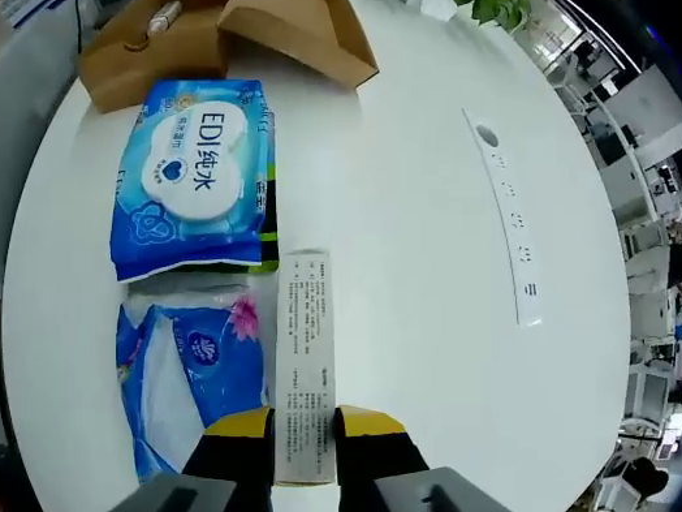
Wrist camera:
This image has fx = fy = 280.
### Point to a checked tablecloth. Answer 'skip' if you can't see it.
skip

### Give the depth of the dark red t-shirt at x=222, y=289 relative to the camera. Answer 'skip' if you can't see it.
skip

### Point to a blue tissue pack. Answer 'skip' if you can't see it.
x=180, y=364

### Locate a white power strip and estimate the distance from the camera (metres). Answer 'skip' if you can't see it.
x=514, y=219, 0.250 metres

